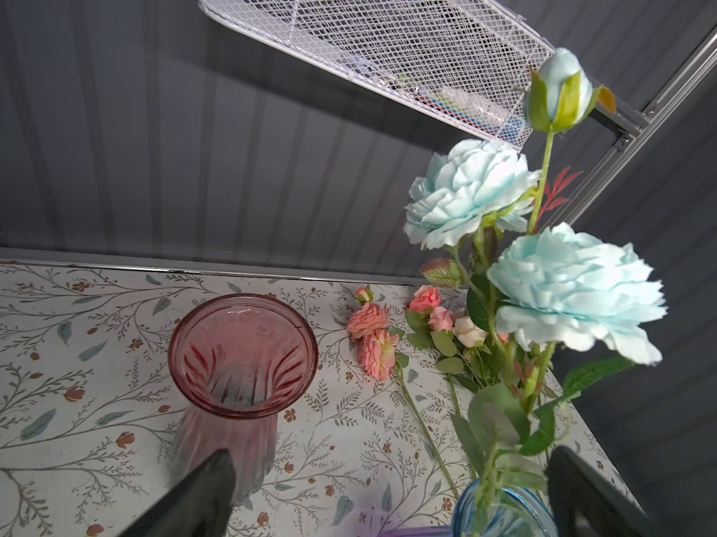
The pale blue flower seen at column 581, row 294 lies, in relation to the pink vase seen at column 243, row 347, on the right side of it in the image.
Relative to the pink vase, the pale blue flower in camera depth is closer.
